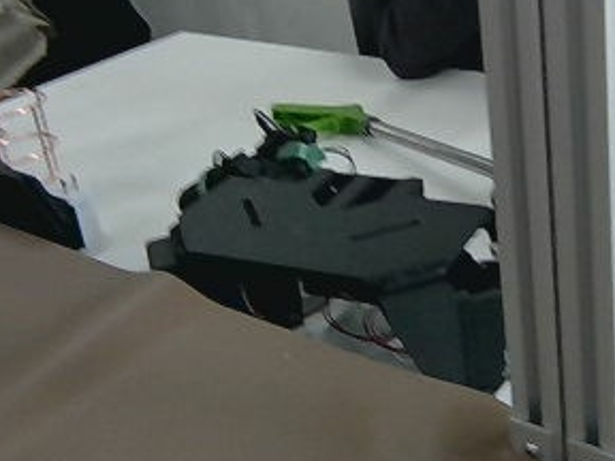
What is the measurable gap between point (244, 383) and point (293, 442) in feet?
0.230

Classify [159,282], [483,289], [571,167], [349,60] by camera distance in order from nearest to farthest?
[571,167] < [483,289] < [159,282] < [349,60]

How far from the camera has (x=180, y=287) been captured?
2.409 ft

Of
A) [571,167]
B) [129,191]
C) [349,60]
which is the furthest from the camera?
[349,60]

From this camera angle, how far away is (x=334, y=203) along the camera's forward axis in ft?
2.585

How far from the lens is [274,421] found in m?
0.600

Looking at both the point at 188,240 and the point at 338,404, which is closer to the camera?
the point at 338,404

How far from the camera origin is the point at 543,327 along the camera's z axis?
0.478 m

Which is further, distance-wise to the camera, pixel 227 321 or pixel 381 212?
pixel 381 212

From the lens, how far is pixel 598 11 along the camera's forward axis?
1.243 feet

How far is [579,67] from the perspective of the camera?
0.396m

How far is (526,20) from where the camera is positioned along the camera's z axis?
1.329 ft

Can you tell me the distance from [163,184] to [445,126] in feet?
1.100

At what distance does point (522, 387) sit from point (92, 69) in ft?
4.095

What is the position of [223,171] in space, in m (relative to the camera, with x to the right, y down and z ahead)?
(-0.077, -0.055, 0.922)

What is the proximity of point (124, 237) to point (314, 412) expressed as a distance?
0.508 meters

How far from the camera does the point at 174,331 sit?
0.701 metres

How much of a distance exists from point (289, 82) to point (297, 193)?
62.6 centimetres

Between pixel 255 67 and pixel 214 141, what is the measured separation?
0.924 ft

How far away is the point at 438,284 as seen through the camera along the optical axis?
67.9 centimetres

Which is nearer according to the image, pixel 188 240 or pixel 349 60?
pixel 188 240

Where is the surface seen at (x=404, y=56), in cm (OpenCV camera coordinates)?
(12.7, -22.9, 128.4)

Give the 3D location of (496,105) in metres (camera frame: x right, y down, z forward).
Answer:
(0.085, -0.056, 0.439)
